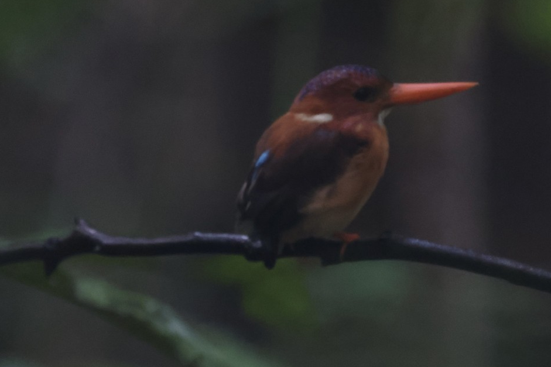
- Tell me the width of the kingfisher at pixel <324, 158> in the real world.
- 4.3 centimeters
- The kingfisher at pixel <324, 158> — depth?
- 41.4 centimeters
